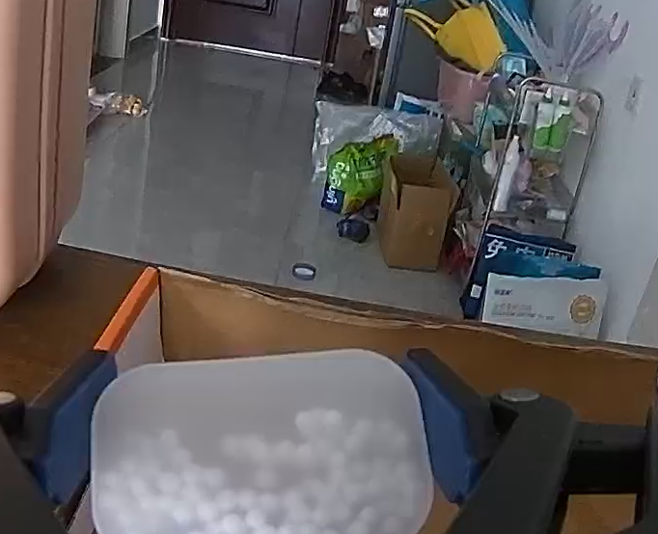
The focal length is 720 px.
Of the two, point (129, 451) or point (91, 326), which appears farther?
point (91, 326)

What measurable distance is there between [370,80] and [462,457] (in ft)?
11.93

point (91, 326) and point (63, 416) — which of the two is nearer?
point (63, 416)

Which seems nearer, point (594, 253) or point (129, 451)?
point (129, 451)

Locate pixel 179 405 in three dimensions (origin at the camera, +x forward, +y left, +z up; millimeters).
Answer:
(123, 26, -24)

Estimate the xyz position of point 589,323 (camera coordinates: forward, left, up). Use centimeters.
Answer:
(160.0, -60.6, -14.0)

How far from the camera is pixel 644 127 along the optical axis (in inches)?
62.35

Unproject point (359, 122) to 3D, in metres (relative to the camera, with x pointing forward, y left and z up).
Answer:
(2.656, -0.116, 0.535)

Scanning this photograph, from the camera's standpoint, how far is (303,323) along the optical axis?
360mm

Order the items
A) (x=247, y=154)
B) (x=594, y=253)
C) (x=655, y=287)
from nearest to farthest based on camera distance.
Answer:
(x=655, y=287) → (x=594, y=253) → (x=247, y=154)

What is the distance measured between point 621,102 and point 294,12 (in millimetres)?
3091

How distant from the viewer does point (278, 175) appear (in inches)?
109.26

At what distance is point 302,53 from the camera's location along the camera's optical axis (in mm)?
4520

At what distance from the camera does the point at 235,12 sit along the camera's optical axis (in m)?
4.41

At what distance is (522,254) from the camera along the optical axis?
1.80m

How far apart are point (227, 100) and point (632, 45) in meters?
2.29

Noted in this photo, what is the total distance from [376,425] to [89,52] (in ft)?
1.19

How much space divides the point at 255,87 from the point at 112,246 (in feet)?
6.53

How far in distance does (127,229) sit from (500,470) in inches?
86.72

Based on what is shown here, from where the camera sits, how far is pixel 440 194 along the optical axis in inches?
83.51

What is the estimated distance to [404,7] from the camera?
104.84 inches

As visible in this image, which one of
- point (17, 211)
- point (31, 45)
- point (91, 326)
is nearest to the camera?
point (31, 45)

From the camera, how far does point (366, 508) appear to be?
117 mm
